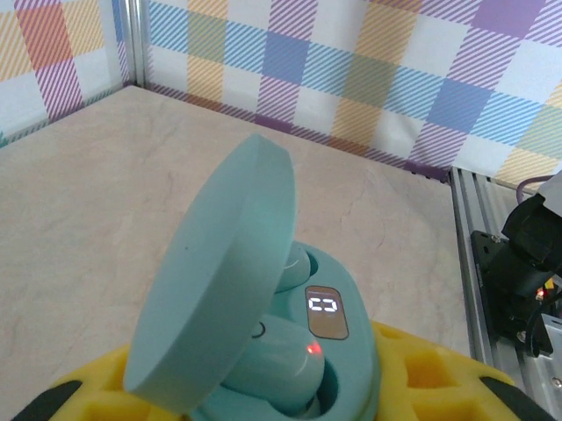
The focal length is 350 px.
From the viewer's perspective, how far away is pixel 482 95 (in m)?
0.629

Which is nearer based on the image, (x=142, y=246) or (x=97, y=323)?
(x=97, y=323)

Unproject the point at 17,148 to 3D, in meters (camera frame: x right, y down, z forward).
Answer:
(-0.402, -0.098, 0.529)

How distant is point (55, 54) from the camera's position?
59.7 cm

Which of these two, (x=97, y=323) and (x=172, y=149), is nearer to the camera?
(x=97, y=323)

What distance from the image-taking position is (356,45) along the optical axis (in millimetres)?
647

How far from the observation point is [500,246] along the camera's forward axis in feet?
1.723

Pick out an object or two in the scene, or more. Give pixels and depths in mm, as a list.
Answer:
- small display (324, 310): 76 mm
- lid (220, 281): 48 mm
- teal case (359, 346): 68 mm

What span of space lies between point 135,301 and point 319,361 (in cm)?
35.1

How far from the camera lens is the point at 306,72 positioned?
705 mm

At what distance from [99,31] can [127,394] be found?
2.612ft

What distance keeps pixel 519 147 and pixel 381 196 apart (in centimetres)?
31.4

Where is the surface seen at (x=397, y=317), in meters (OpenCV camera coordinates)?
(0.144, 0.125, 0.408)

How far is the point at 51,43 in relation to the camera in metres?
0.581

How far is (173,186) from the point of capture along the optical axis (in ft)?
1.714

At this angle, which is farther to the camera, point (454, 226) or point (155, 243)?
point (454, 226)

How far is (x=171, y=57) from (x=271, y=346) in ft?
2.759

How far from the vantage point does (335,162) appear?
0.655 m
